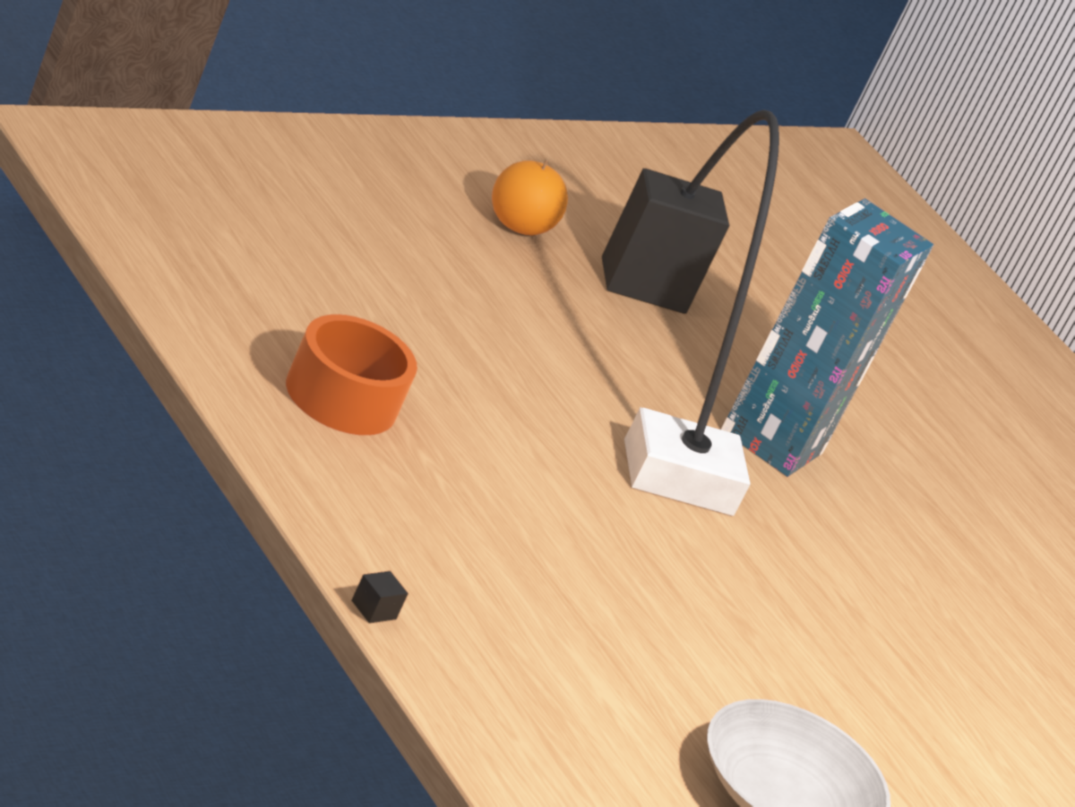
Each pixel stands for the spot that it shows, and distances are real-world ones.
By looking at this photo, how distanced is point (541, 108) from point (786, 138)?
1.861 metres

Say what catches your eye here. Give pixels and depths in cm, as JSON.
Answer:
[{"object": "cube", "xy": [379, 596], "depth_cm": 221.8}]

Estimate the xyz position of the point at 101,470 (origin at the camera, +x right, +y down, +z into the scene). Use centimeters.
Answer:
(-52.4, 8.0, 375.3)

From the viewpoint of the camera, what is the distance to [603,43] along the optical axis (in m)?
5.263

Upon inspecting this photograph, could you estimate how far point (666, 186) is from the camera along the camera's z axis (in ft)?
8.964

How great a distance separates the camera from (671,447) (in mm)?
2507

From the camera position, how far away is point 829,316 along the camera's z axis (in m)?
2.546

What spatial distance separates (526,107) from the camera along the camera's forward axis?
16.281ft

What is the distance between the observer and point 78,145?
261.1 centimetres

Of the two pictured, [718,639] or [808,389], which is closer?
[718,639]

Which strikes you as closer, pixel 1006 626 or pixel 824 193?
pixel 1006 626

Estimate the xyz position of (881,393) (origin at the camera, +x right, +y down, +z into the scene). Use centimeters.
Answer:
(30.7, -0.9, 279.2)

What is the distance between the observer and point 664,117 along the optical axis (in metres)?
5.124

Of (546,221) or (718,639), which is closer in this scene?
(718,639)

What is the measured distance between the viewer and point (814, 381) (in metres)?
2.571

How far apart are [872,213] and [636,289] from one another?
0.910ft

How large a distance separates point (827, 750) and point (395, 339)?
0.477 metres

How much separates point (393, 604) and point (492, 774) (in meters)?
0.158
